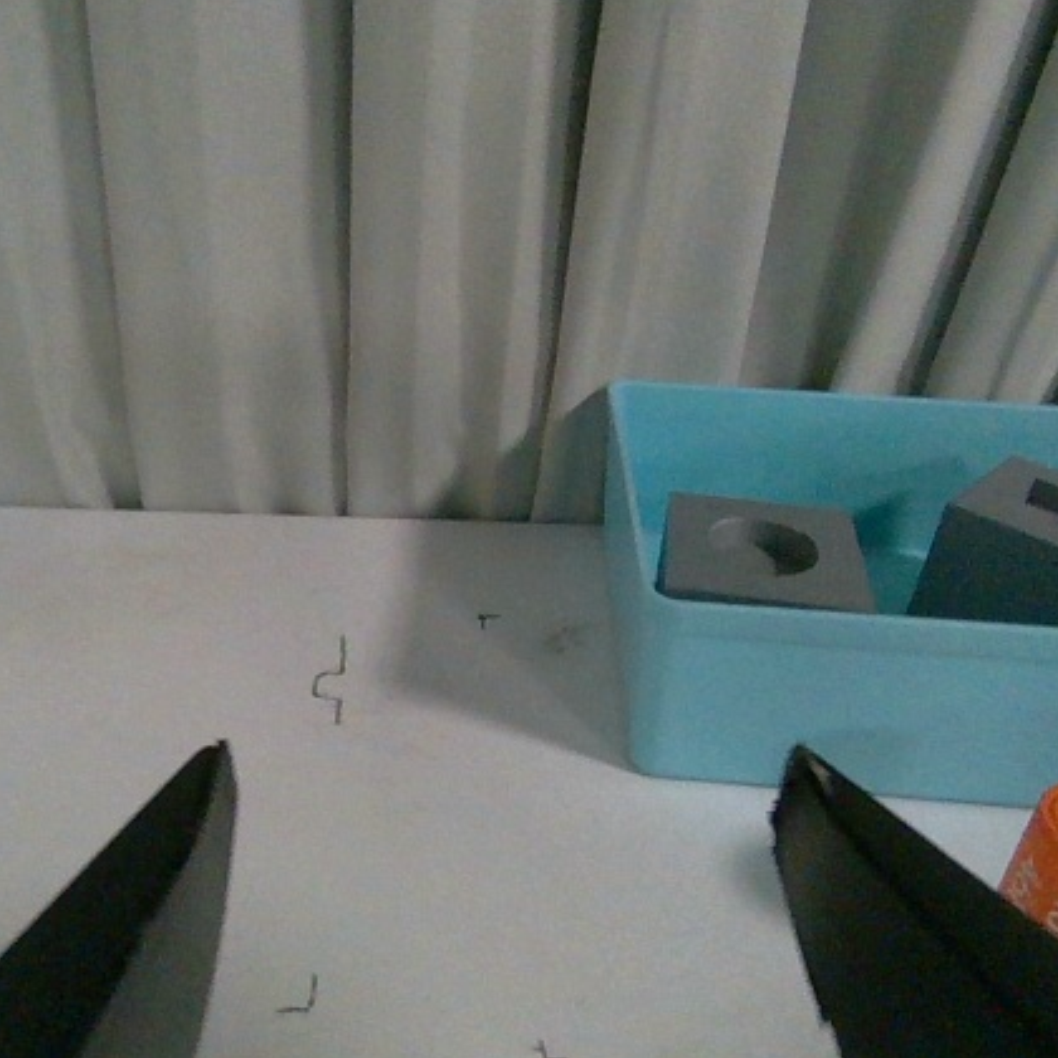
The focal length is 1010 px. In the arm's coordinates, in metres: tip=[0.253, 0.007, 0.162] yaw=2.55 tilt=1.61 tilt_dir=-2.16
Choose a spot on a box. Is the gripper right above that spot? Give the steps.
Box: pixel (797, 693)
Where the gripper would land: below the picture
Gap right in the picture ≈ 0.171 m
Gap up in the picture ≈ 0.268 m
Picture right, in the arm's axes = (cos(yaw), sin(yaw)) = (cos(2.55), sin(2.55)) = (-0.830, 0.558)
Picture up, in the arm's axes = (-sin(yaw), cos(yaw)) = (-0.558, -0.830)
Move = gap right * picture right + gap up * picture up = 0.171 * (-0.830, 0.558) + 0.268 * (-0.558, -0.830) = (-0.291, -0.127) m
Goal = tip + move = (0.253, 0.007) + (-0.291, -0.127) = (-0.038, -0.120) m
Distance to move = sqrt((-0.291)^2 + (-0.127)^2) = 0.318 m
Lined up (within 0.02 m)? 0.318 >= 0.02, so no
